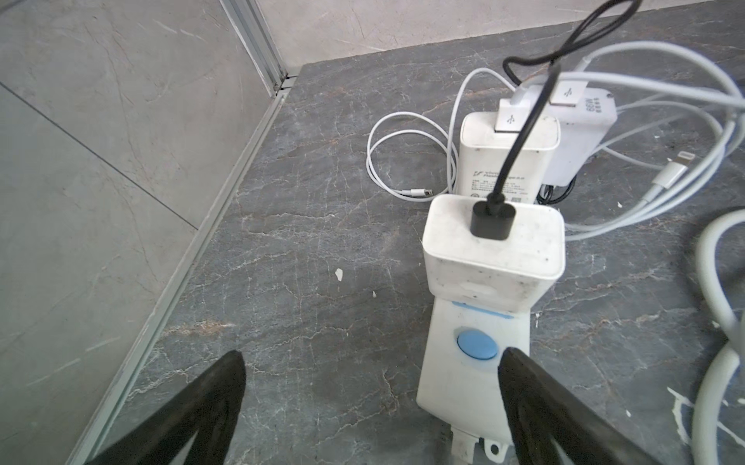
Q: in the end effector's frame, how should the end effector translate to align with the white power strip located at (472, 374) in inches? Answer: right: 2.0 / down: 1.5
How far ahead of the fingertips is the white power strip located at (472, 374), measured along the gripper's pointing direction in inches? Leave out the unit. Answer: 0.9
